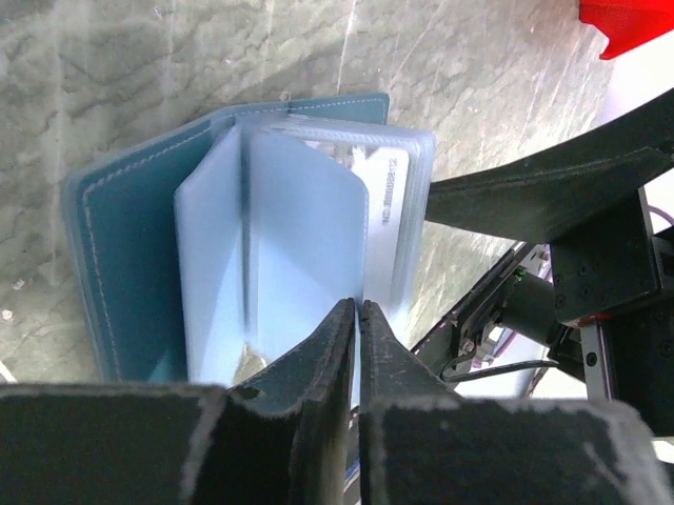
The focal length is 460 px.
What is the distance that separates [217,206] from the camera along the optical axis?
154mm

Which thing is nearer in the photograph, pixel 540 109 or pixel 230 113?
pixel 230 113

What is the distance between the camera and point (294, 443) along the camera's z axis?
4.9 centimetres

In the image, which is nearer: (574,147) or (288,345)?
(574,147)

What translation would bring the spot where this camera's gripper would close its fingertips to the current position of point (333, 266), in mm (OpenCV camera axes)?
(-8, -14, 6)

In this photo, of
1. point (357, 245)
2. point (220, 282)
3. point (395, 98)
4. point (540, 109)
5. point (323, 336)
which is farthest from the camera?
point (540, 109)

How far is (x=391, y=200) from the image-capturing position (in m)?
0.161

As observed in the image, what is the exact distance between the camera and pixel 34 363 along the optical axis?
14.4 cm

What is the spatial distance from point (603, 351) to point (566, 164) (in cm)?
7.8

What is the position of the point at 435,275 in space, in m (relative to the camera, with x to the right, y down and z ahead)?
(0.075, 0.017, 0.339)

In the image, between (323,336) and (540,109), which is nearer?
(323,336)

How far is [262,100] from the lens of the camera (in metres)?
0.168

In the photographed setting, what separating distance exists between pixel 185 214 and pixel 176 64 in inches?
1.79

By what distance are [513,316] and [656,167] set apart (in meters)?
0.324

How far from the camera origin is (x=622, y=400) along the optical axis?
0.540 ft

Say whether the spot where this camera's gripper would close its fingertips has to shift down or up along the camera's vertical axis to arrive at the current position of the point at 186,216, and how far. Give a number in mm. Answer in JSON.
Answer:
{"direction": "up", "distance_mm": 29}

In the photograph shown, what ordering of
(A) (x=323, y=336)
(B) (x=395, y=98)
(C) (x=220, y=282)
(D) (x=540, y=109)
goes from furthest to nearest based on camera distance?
1. (D) (x=540, y=109)
2. (B) (x=395, y=98)
3. (C) (x=220, y=282)
4. (A) (x=323, y=336)

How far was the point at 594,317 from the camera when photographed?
0.175m

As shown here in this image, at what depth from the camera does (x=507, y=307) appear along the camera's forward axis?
44.8cm

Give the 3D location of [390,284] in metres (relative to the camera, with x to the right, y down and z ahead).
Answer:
(0.021, 0.012, 0.175)

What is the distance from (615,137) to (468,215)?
0.196ft

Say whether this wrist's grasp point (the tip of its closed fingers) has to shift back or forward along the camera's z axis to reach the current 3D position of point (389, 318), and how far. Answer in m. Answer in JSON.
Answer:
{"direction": "forward", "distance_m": 0.033}

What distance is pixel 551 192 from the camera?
16.2 centimetres

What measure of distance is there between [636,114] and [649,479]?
6.16 inches

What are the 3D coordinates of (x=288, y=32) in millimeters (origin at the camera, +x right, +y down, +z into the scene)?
(-17, -79, 164)

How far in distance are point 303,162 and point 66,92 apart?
65mm

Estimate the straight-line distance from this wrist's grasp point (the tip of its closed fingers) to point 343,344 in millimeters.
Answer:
45
